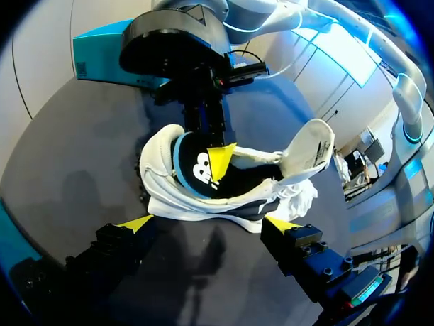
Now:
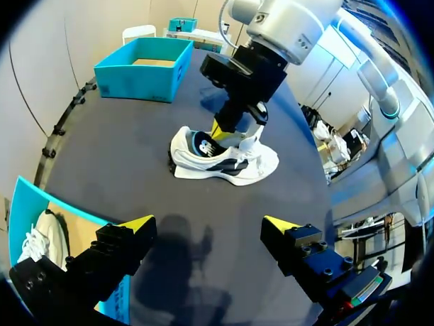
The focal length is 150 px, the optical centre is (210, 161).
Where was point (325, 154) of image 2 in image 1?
hidden
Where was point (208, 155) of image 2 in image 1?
[212, 189]
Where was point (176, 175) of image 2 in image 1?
[150, 211]
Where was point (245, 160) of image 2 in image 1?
[277, 198]
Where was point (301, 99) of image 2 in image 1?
hidden
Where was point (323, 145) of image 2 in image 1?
hidden
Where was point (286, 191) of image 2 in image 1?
hidden
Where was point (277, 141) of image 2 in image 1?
hidden
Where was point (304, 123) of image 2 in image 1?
hidden
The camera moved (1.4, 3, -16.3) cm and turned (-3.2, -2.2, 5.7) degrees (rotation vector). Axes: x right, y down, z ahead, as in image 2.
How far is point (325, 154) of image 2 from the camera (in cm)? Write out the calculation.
Match in image 1: hidden, so can't triangulate
Depth by eye ≈ 187.2 cm
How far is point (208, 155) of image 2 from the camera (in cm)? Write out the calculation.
Match in image 1: (212, 189)
Lens distortion: small
With the camera's turn undone = (212, 189) rotated by (3.2, 2.2, -5.7) degrees = (220, 180)
Parallax in y = 180 − 155 = 25 px
Pixels from centre = 180 − 161 = 19 px
Depth = (focal length × move down − pixels from centre × move ahead) ÷ parallax = (150 × 3 − 19 × (-16.3)) ÷ 25 = (450 − (-309.7)) ÷ 25 = 759.7 ÷ 25 = 30.4 cm
